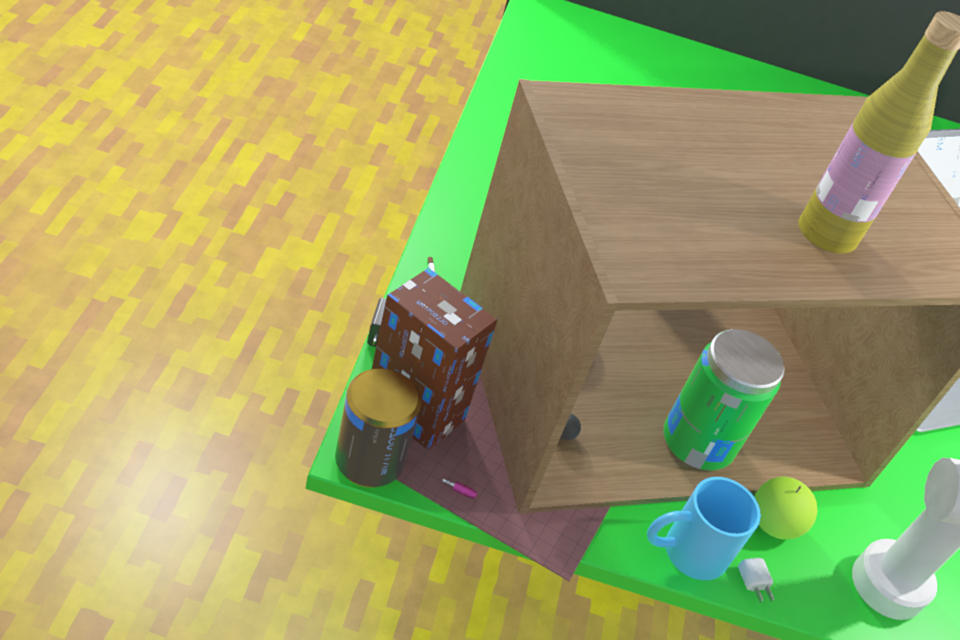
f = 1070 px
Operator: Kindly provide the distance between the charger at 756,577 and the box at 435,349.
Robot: ~411 millimeters
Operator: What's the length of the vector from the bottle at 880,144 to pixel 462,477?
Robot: ~530 millimeters
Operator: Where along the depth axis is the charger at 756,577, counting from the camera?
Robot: ~1115 millimeters
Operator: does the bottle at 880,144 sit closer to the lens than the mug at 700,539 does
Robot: yes
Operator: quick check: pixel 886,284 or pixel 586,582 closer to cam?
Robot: pixel 886,284
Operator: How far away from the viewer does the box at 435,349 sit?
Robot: ~1060 millimeters
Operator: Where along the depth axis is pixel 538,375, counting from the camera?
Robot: ~1060 millimeters
